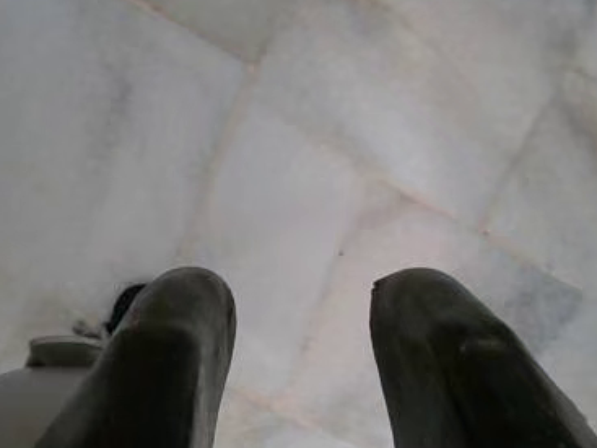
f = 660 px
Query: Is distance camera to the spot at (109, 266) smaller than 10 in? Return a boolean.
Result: false
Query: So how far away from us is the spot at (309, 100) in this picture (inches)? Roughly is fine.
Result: It's roughly 26 in from the lens.
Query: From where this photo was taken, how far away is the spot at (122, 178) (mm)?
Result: Around 619 mm.
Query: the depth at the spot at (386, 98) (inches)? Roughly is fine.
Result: Somewhere near 26 in.
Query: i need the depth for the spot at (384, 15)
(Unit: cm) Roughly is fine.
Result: I'd say 67 cm.
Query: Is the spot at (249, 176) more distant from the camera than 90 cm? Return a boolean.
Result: false
